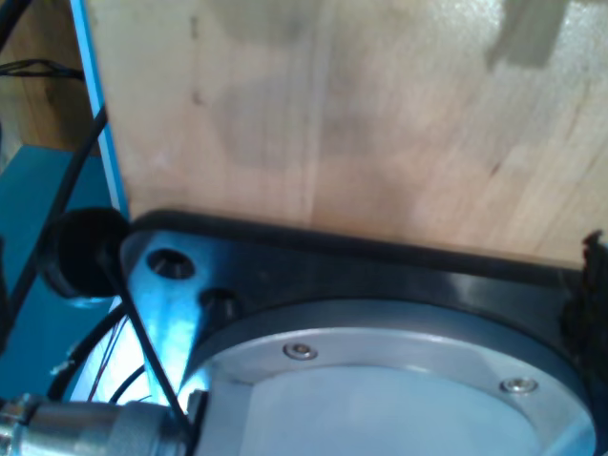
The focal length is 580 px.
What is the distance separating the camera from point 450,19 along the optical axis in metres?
0.089

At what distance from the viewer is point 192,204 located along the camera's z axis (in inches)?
4.95

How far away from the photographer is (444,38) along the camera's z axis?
91mm

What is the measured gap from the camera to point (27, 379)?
103.2 cm

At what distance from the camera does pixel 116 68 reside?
10.3 cm

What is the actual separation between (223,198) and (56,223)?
45 mm

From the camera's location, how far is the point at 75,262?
0.138 meters

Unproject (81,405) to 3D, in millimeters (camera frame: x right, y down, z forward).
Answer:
(-60, 48, 157)

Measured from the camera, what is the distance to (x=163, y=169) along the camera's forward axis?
0.392 feet

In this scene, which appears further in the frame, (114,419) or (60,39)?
(60,39)

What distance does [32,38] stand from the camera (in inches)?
38.37

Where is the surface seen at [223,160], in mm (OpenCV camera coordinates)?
(-16, -13, 115)

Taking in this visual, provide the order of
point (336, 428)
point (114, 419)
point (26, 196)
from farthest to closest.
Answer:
point (26, 196) > point (114, 419) > point (336, 428)

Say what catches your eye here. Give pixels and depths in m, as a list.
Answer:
- metal disc [408,382]: 0.137 m
- black mounting plate [380,267]: 0.125 m

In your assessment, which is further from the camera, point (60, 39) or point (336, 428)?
point (60, 39)

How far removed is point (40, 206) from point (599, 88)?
119.3 centimetres

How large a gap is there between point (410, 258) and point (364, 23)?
0.173 ft
